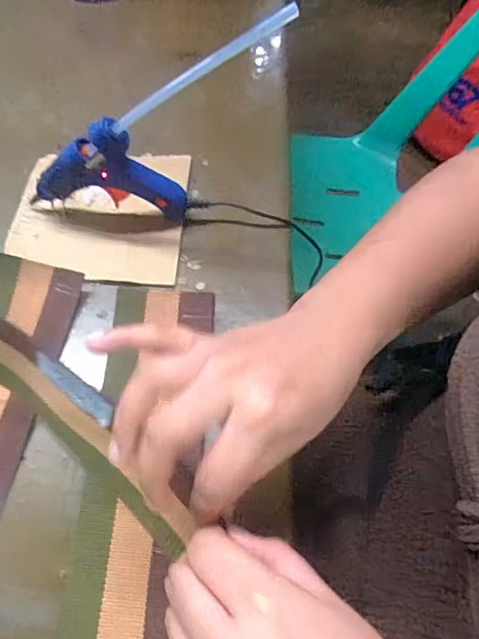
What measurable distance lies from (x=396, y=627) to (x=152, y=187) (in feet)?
1.155

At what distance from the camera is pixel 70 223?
0.425 meters

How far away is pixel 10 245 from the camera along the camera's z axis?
41.1cm

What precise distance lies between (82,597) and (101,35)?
73.1cm

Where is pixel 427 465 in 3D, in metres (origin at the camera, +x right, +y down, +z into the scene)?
(0.107, 0.091, 0.307)

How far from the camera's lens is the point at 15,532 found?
0.935 ft

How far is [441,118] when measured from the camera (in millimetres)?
1380

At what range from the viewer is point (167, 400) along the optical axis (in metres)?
0.207

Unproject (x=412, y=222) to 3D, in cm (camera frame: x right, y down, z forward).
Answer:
(9.9, -5.6, 31.9)

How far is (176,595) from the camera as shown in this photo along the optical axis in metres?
0.182

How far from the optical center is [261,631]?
153 mm

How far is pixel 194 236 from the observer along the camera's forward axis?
43.2cm

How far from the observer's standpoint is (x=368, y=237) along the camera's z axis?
327 mm

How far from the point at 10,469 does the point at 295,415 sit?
21.9 centimetres

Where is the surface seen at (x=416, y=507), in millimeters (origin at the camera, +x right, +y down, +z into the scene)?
(98, 114, 296)
